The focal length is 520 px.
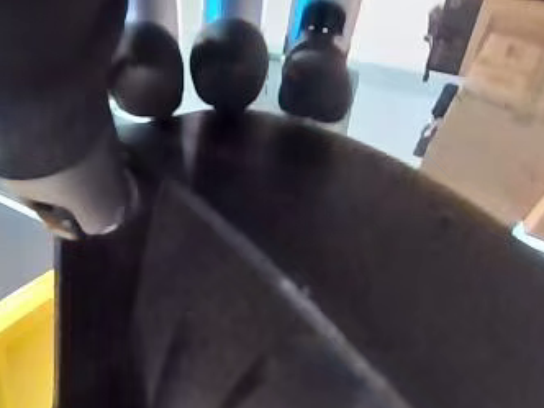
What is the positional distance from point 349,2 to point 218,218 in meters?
0.064

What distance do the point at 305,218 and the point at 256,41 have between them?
0.051 metres

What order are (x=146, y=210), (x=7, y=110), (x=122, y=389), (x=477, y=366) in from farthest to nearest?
(x=122, y=389) → (x=146, y=210) → (x=477, y=366) → (x=7, y=110)

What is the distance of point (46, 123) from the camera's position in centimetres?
6.6

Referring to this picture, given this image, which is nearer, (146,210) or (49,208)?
(49,208)

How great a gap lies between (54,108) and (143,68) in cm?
5.5

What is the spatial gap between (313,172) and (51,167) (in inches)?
2.12

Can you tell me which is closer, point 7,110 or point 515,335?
point 7,110

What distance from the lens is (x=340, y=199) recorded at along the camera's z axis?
0.103m

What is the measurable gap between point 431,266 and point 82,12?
68mm

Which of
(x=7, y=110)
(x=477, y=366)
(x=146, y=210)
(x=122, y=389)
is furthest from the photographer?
(x=122, y=389)

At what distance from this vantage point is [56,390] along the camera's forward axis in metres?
0.137

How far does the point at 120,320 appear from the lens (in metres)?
0.125

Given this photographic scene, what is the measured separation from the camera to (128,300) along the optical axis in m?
0.123

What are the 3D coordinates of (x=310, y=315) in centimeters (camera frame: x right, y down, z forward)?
(0.6, 1.8, 8.8)

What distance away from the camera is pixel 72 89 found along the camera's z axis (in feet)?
0.214

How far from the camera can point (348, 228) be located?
3.86 inches

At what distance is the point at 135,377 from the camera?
13.2 centimetres

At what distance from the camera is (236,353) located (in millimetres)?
102

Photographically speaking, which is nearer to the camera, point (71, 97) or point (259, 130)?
point (71, 97)

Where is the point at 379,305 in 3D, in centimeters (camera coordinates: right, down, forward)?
(1.7, 1.6, 8.9)

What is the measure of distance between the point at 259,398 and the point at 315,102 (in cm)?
7.3

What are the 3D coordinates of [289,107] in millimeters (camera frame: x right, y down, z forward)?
(4, -25, 137)
